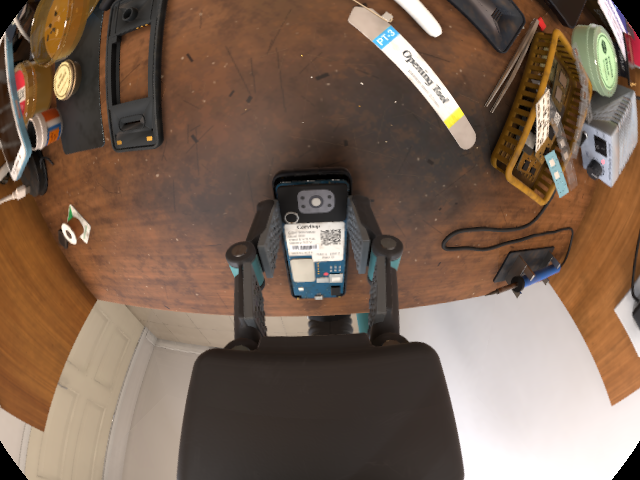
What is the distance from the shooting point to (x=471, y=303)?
580 millimetres

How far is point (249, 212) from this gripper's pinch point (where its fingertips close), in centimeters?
5.5

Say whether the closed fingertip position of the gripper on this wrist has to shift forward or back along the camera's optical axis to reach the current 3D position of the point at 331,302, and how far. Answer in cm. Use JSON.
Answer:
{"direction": "forward", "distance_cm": 9.1}

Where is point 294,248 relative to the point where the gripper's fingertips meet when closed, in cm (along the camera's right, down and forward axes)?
(-1.5, 1.5, 2.6)

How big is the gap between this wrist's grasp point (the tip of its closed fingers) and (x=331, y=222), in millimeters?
17

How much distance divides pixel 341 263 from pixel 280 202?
0.070 metres

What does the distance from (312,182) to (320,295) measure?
108 millimetres

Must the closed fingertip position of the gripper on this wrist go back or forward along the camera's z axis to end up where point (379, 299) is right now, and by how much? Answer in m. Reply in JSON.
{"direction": "back", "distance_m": 0.056}

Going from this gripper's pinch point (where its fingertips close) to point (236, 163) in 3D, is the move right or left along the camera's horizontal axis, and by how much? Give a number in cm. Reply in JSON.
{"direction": "left", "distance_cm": 5.1}

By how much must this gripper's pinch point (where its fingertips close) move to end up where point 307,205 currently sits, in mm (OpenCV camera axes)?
(-4, -12, 1)

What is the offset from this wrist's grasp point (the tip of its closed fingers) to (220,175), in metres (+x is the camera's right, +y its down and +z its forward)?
(-0.064, -0.035, 0.005)

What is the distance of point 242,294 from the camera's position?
84 millimetres

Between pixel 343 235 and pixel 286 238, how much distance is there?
39mm

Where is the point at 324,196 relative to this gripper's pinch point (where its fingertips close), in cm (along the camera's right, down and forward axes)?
(0.6, -1.7, -0.3)

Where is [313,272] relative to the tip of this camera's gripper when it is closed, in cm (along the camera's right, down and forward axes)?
(-0.2, 3.4, 4.3)

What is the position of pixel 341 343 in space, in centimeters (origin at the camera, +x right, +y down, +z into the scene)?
(0.6, 2.9, 5.9)

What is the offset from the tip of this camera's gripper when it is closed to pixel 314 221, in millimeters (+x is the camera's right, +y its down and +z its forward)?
(0, -3, 9)

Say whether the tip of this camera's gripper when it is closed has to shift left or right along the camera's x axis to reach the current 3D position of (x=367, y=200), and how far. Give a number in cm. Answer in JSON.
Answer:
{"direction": "right", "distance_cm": 3.2}

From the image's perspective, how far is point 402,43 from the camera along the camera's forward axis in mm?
90

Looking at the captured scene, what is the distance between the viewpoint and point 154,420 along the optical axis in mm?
1212
